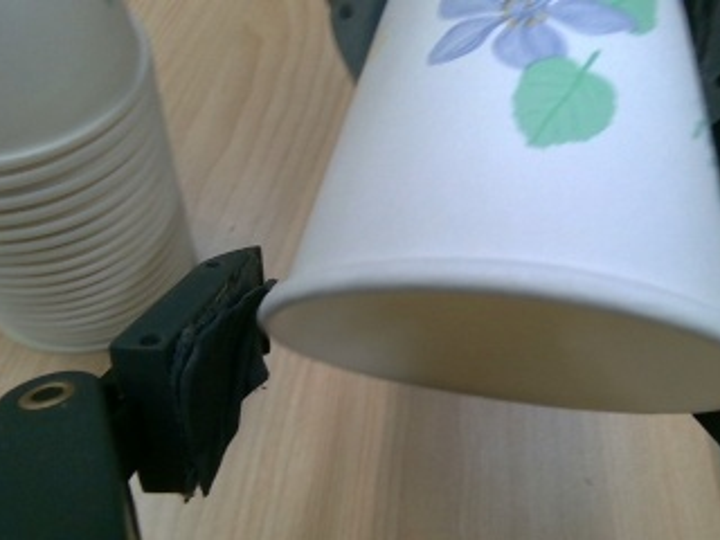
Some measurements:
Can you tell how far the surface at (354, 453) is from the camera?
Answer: Roughly 6.9 inches.
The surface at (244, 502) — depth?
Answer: Roughly 6.4 inches.
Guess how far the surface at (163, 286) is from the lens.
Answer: Roughly 7.1 inches.
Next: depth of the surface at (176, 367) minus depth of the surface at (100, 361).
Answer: Roughly -4.5 inches.
